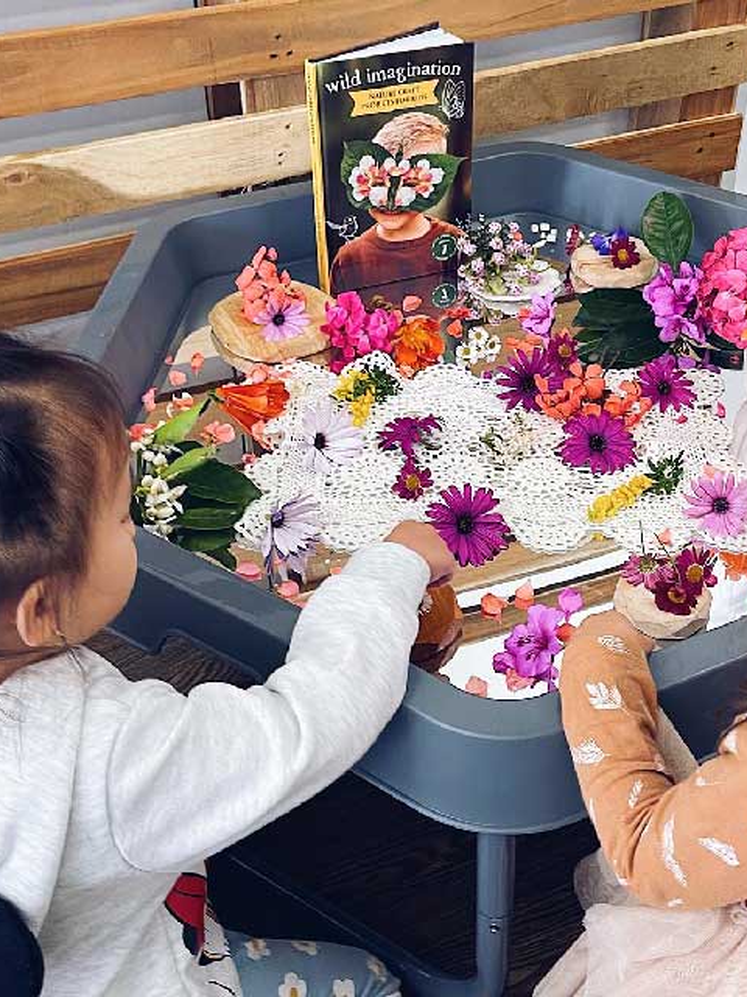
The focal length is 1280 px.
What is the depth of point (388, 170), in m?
1.24
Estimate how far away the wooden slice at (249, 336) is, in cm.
121.0
